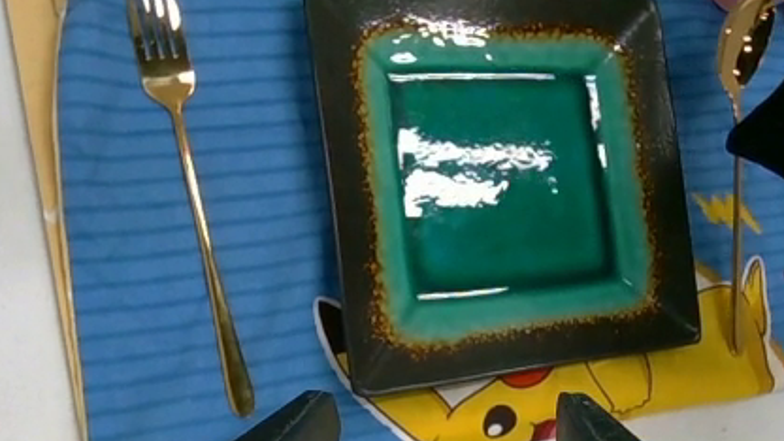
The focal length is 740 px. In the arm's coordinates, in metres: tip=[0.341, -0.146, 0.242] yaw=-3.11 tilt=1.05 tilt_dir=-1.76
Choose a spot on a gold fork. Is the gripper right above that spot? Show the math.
Gold fork: at (153, 14)
Spot straight below the gripper: (299, 410)
Gap right in the picture ≈ -0.073 m
Gap up in the picture ≈ 0.185 m
Picture right, in the arm's axes = (cos(yaw), sin(yaw)) = (cos(-3.11), sin(-3.11)) = (-1.000, -0.032)
Picture up, in the arm's axes = (-sin(yaw), cos(yaw)) = (0.032, -1.000)
Move = gap right · picture right + gap up · picture up = -0.073 · (-1.000, -0.032) + 0.185 · (0.032, -1.000) = (0.079, -0.183) m
Goal = tip + move = (0.341, -0.146) + (0.079, -0.183) = (0.420, -0.329) m
Distance to move = √(0.079² + (-0.183)²) = 0.199 m
Lined up (within 0.02 m)? 0.199 ≥ 0.02, so no
